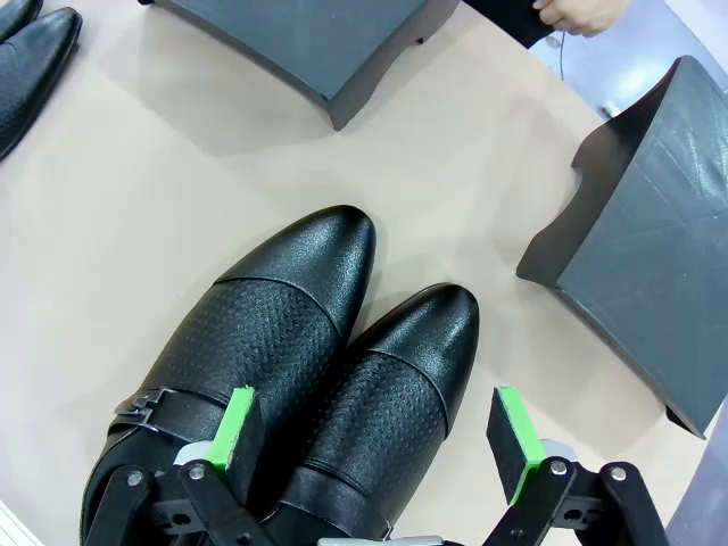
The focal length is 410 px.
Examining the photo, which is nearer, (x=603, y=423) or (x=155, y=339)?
(x=155, y=339)

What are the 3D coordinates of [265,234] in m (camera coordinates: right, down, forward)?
(-0.064, -0.030, 0.258)

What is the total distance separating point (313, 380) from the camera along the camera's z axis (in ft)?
0.645

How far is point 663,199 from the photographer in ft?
0.721

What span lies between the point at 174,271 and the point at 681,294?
1.124ft

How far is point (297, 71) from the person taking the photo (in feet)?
0.698

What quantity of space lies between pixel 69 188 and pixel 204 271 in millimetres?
127

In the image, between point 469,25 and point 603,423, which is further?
point 469,25

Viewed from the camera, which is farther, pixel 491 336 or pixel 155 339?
pixel 491 336

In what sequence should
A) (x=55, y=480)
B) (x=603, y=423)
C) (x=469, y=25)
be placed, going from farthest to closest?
(x=469, y=25)
(x=603, y=423)
(x=55, y=480)

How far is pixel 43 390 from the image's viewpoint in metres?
0.217

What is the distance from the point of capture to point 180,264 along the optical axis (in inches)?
9.71

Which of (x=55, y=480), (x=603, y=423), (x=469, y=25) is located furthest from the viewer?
(x=469, y=25)

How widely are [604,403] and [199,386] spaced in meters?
0.293

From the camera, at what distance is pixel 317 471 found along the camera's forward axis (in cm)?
16.7

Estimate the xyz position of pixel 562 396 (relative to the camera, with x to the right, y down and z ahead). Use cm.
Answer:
(14.8, 8.6, 27.6)

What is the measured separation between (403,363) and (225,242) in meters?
0.135

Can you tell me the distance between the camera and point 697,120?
8.43 inches

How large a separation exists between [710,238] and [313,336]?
0.283 metres

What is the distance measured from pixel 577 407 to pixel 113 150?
0.395 meters

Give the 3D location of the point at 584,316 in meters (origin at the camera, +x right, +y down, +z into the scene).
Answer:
(0.141, 0.023, 0.238)

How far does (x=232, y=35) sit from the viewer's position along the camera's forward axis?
8.26 inches

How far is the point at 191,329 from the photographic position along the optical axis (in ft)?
0.655
